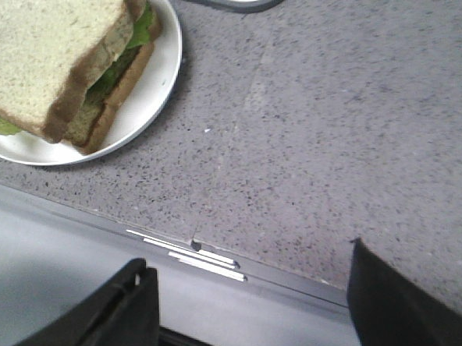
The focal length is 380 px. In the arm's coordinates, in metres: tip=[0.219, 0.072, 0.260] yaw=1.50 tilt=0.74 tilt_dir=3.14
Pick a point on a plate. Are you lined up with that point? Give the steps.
Plate: pixel (152, 85)
Spot straight below the gripper: (278, 326)
Gap right in the image ~ -0.084 m
Gap up in the image ~ 0.170 m
Image right, in the arm's axes = (cos(yaw), sin(yaw)) = (cos(1.50), sin(1.50)) = (0.071, 0.997)
Image up, in the arm's axes = (-sin(yaw), cos(yaw)) = (-0.997, 0.071)
Move = gap right * image right + gap up * image up = -0.084 * (0.071, 0.997) + 0.170 * (-0.997, 0.071) = (-0.175, -0.072) m
New position = tip + move = (0.219, 0.072) + (-0.175, -0.072) = (0.044, 0.000) m
Length of the move = sqrt((-0.175)**2 + (-0.072)**2) = 0.189 m
Lined up (within 0.02 m)? 0.189 >= 0.02, so no
